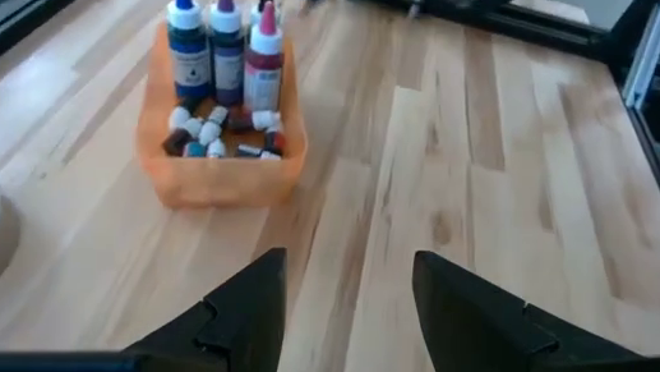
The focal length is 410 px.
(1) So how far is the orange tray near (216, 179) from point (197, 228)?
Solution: 0.051 m
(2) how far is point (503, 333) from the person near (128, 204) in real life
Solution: No person in view, so I can't say.
